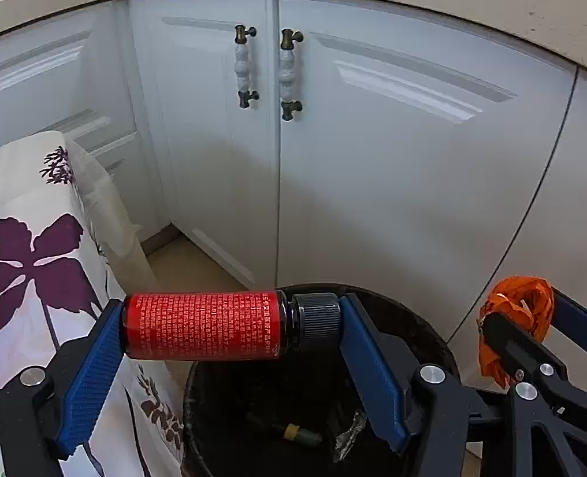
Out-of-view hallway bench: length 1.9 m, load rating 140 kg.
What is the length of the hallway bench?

The hallway bench is 1.9 m long.

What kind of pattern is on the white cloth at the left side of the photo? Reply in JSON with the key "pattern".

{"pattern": "floral"}

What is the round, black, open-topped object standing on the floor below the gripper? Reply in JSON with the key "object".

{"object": "trash bin"}

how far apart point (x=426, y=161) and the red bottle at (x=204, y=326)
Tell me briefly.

Estimated: 33.1 centimetres.

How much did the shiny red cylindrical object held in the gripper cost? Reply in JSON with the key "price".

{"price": "can't tell from the photo"}

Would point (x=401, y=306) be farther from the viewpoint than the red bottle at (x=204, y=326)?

yes

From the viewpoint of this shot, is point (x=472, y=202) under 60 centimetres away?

yes

